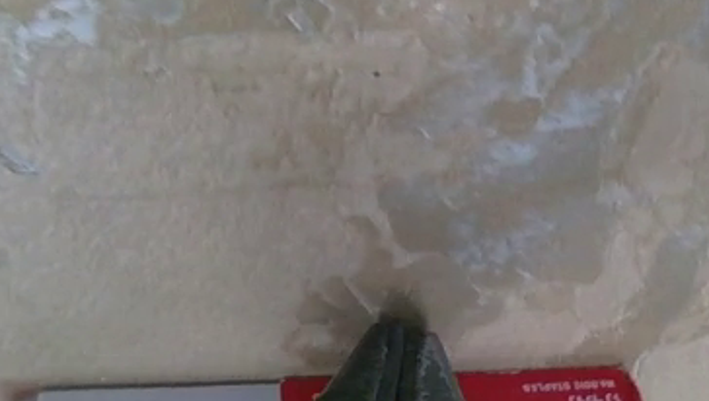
Camera-to-spot at pixel column 335, row 69 range? Answer: 0.118 meters.
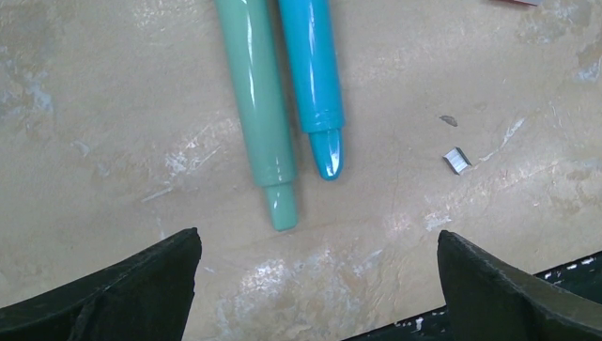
Camera-to-spot at pixel column 509, row 130 range? Answer: 0.293 meters.
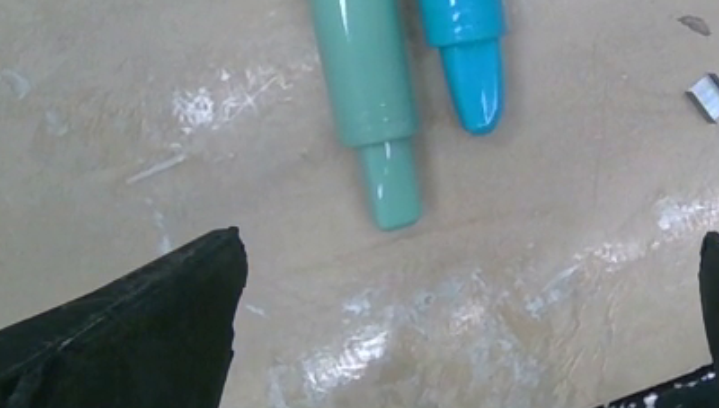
Camera-to-spot at pixel column 479, row 74 range? Answer: 0.285 meters.
